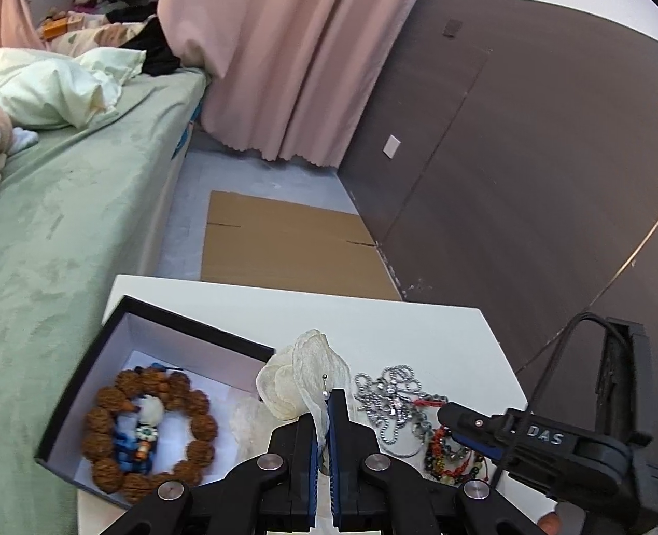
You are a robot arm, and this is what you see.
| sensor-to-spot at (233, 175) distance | 1.39 m. |
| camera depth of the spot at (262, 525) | 0.05 m. |
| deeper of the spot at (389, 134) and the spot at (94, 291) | The spot at (389, 134). |
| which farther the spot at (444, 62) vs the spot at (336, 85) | The spot at (336, 85). |
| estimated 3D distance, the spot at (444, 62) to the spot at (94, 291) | 1.30 m. |
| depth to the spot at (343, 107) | 1.41 m. |
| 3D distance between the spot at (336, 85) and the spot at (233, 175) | 0.64 m. |
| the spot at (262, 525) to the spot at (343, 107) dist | 1.60 m. |
